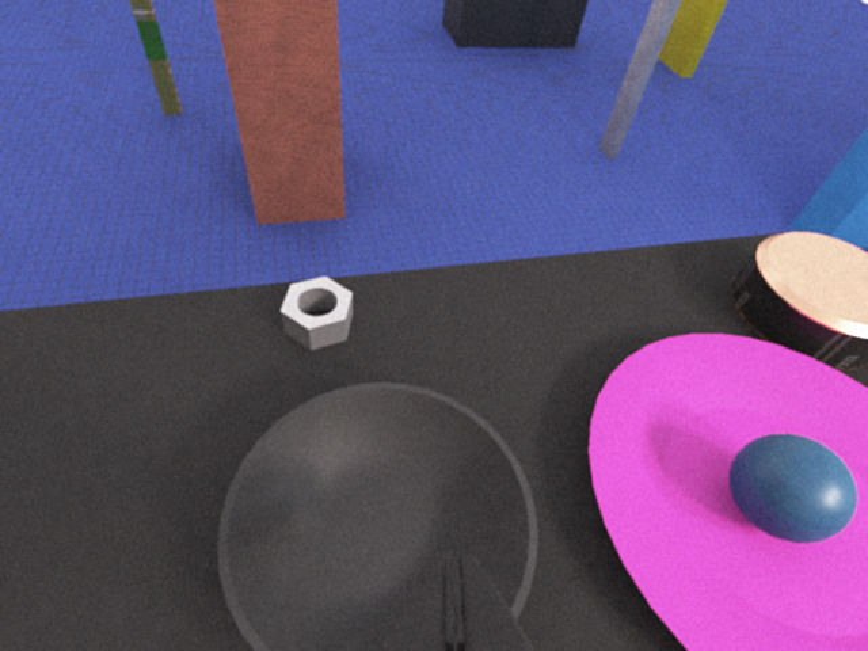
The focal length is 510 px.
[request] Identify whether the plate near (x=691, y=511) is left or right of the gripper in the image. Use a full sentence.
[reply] The plate near (x=691, y=511) lies to the gripper's right.
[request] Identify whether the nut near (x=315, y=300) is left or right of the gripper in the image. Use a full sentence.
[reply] The nut near (x=315, y=300) lies to the gripper's left.
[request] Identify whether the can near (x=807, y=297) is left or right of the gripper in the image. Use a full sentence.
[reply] The can near (x=807, y=297) lies to the gripper's right.
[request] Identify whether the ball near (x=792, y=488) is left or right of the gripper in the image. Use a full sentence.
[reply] The ball near (x=792, y=488) lies to the gripper's right.
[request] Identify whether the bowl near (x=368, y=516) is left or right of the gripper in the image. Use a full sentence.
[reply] The bowl near (x=368, y=516) lies to the gripper's left.
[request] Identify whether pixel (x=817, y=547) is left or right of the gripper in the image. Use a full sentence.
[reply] Pixel (x=817, y=547) lies to the gripper's right.
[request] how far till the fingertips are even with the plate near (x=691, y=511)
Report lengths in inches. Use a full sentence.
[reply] The axial distance from the jaws to the plate near (x=691, y=511) is 2.9 inches.
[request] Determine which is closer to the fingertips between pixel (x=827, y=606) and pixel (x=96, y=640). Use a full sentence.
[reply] If you compare pixel (x=827, y=606) and pixel (x=96, y=640), the one nearest the gripper jaws is pixel (x=96, y=640).
